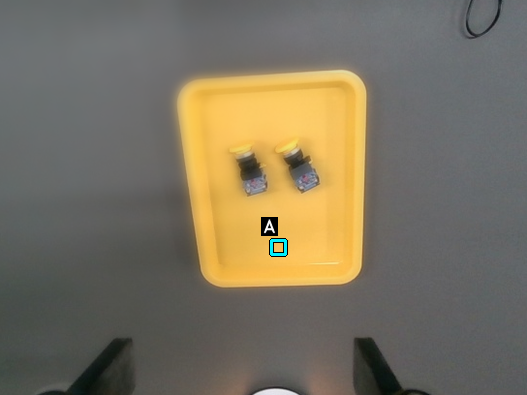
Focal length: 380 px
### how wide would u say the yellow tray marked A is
about 26.7 centimetres

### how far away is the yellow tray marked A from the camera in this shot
about 63.6 centimetres

